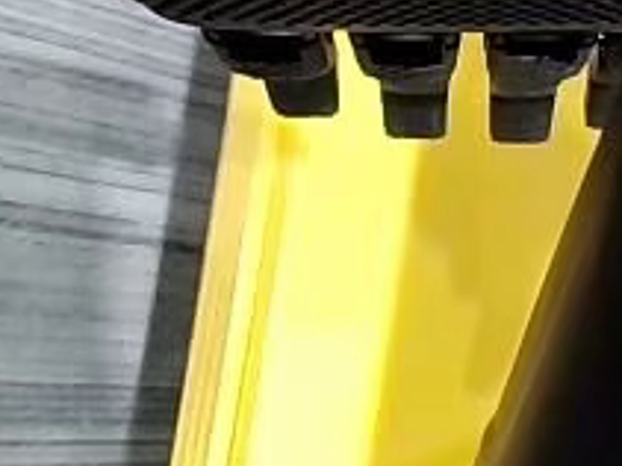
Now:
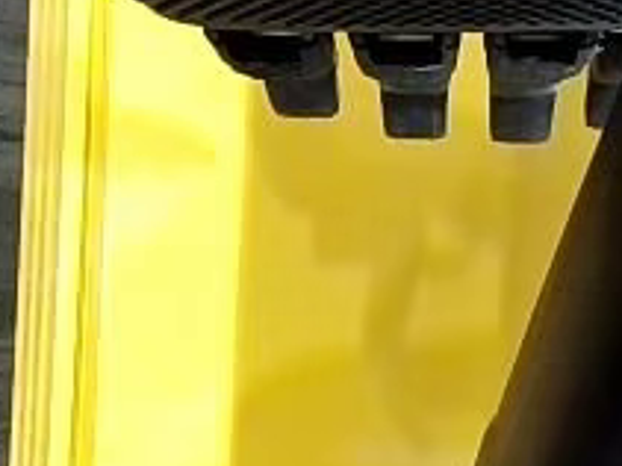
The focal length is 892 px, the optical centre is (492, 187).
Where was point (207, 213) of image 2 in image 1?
[348, 358]
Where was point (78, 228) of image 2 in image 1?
[234, 369]
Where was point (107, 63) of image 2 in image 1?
[277, 221]
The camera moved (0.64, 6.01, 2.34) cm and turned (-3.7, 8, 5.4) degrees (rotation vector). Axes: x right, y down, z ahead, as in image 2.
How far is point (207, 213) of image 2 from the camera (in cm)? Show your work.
Match in image 1: (348, 358)
Lens distortion: small
With the camera's turn undone = (348, 358) rotated by (3.7, -8, -5.4) degrees = (234, 322)
Disparity in y = 322 - 213 = 109 px
Pixels from centre = 322 - 187 = 135 px
Depth = (focal length * move down - pixels from centre * move ahead) / disparity = (892 * 6.01 - 135 * 2.34) / 109 = (5360.92 - 315.9) / 109 = 5045.02 / 109 = 46.3 cm
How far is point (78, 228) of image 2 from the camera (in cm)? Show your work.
Match in image 1: (234, 369)
Lens distortion: small
With the camera's turn undone = (234, 369) rotated by (3.7, -8, -5.4) degrees = (113, 348)
Disparity in y = 348 - 228 = 120 px
Pixels from centre = 348 - 187 = 161 px
Depth = (focal length * move down - pixels from centre * move ahead) / disparity = (892 * 6.01 - 161 * 2.34) / 120 = (5360.92 - 376.74) / 120 = 4984.18 / 120 = 41.5 cm
